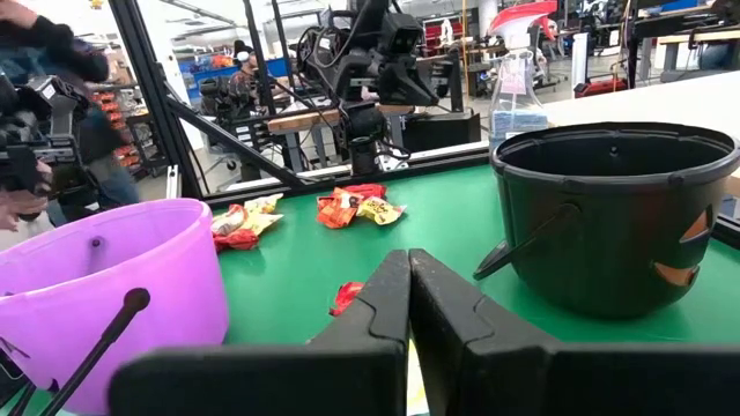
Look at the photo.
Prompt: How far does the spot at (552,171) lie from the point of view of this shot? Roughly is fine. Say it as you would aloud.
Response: four hundred millimetres

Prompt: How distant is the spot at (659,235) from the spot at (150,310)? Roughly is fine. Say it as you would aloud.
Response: three hundred sixty-five millimetres

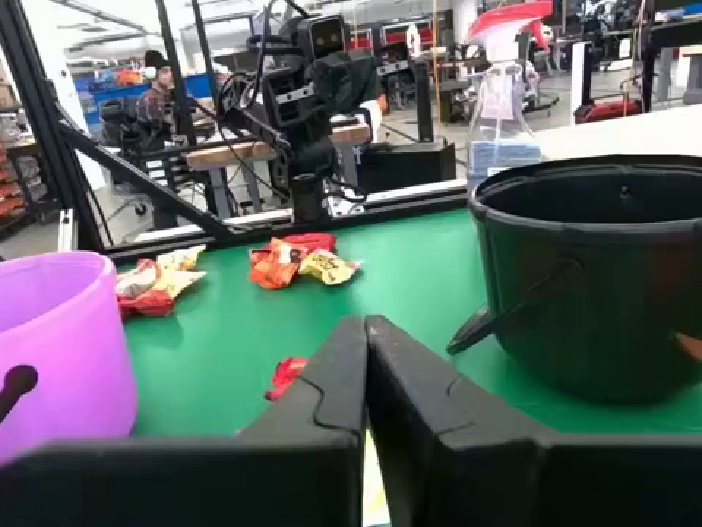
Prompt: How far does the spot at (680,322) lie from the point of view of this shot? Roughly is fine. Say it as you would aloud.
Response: two hundred eighty-one millimetres

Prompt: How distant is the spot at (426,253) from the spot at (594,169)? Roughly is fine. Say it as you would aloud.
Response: two hundred forty-two millimetres

